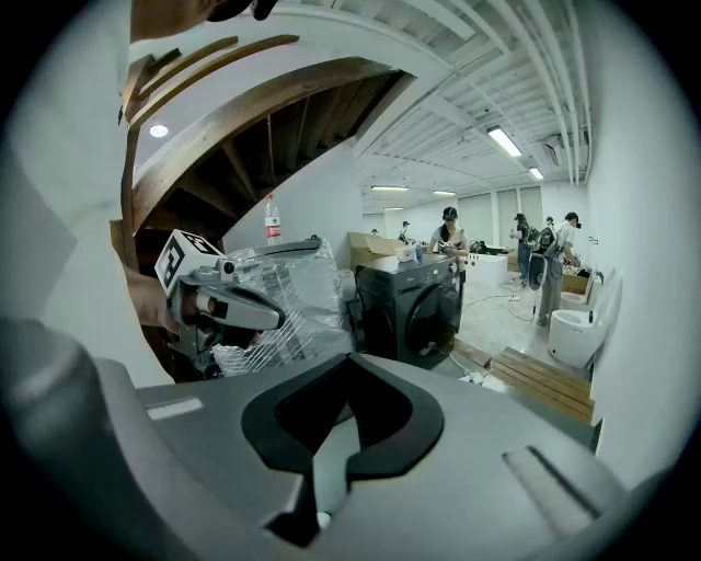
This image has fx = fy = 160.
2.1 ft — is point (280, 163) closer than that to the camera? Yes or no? No.
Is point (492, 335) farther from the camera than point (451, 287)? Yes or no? Yes.
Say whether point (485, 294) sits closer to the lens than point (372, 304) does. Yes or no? No.
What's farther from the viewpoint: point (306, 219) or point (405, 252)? Point (306, 219).
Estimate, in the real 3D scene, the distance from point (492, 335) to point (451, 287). ~4.9 ft.
